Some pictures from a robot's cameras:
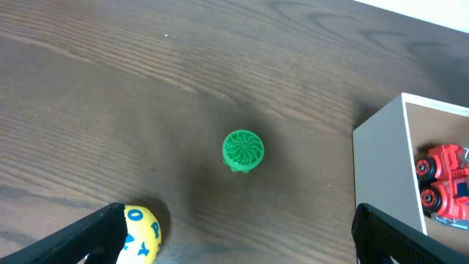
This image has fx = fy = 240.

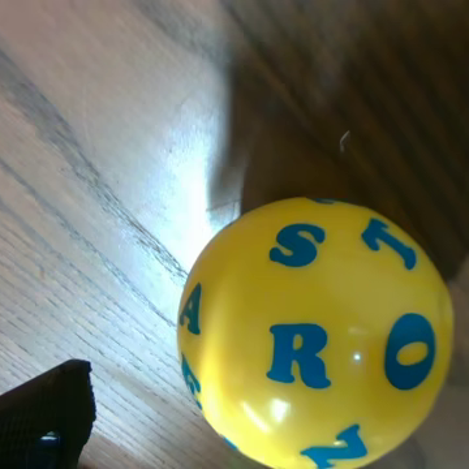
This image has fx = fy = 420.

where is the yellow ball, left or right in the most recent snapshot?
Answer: Right.
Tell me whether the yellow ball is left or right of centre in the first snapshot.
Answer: Left.
